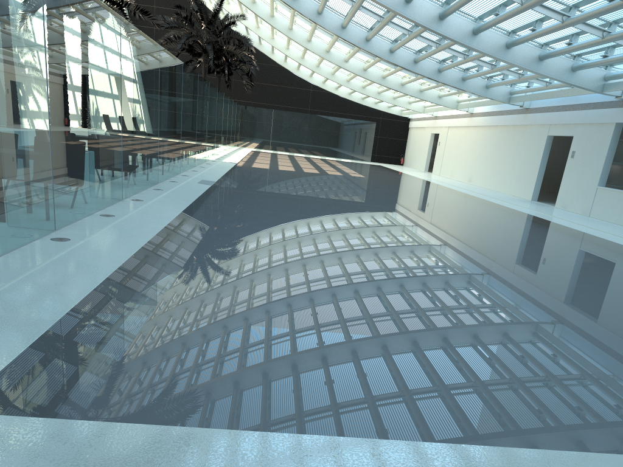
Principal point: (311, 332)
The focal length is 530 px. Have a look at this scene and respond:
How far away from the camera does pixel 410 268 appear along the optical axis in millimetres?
6489

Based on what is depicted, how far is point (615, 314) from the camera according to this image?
18.2ft

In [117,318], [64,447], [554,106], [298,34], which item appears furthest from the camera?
[298,34]

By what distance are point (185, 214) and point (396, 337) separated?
5.28 m

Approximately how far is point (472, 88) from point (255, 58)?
2083 centimetres

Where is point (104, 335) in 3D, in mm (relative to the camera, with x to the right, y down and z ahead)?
(-1366, 21, 3499)

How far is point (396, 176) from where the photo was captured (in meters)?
25.6

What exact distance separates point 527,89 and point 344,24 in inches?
264

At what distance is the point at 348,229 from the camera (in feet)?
28.7

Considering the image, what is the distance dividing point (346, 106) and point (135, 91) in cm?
3090

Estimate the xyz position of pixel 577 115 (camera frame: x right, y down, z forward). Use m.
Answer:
(8.41, -6.84, 16.77)

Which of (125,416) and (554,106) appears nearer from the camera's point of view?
(125,416)

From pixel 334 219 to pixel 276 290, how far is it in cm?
500

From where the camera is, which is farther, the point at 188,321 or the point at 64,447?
the point at 188,321

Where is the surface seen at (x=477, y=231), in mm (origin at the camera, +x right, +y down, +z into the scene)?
(3242, -1965, 10335)

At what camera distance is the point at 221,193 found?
1142cm

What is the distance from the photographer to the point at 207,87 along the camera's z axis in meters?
17.8

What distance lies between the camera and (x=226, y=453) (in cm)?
238

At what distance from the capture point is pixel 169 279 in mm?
4879

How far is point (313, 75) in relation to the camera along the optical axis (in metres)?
34.7

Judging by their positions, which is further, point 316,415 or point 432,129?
point 432,129

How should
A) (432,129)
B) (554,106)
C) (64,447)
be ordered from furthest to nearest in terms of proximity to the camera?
(432,129) > (554,106) > (64,447)

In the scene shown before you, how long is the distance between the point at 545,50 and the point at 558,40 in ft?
2.01
